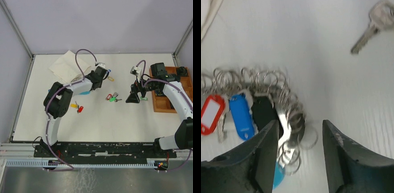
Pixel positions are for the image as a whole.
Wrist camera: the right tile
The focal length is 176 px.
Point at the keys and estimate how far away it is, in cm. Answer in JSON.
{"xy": [221, 128], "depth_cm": 19.0}
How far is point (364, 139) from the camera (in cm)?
16.5
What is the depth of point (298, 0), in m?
0.165
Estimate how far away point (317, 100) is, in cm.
17.0
